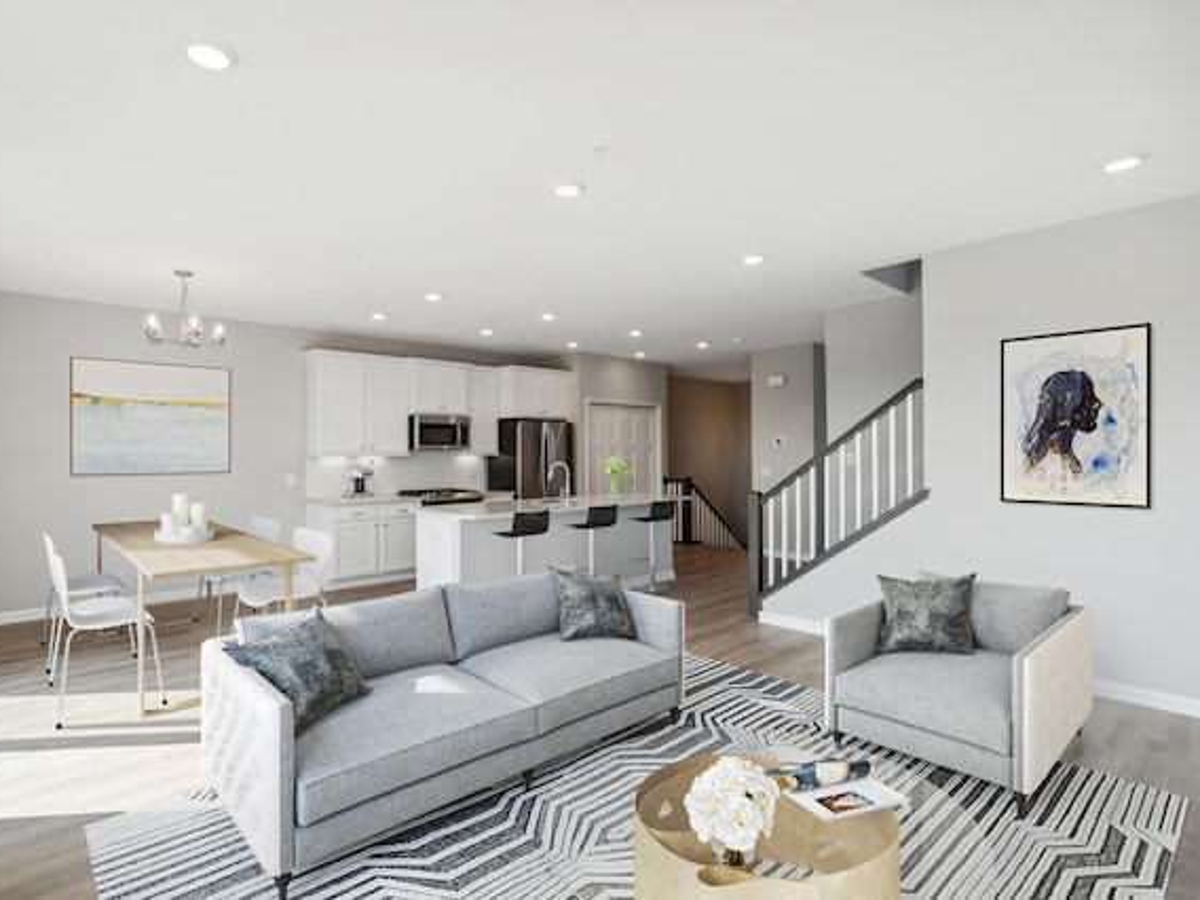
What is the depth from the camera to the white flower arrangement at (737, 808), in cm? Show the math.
Opposite edges: (746, 758), (746, 861)
True size across the view: about 26.6 cm
Size in pixels = 861 - 758 = 103 px
Focal length: about 680 px
Distance from the camera = focal length * true size / size in pixels = 680 * 26.6 / 103 = 175.6 cm
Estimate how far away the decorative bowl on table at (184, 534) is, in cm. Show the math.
Opposite edges: (154, 536), (214, 533)
True size across the view: about 40.4 cm
Size in pixels = sqrt((214 - 154)^2 + (536 - 533)^2) = 60 px
Distance from the camera = focal length * true size / size in pixels = 680 * 40.4 / 60 = 457.9 cm
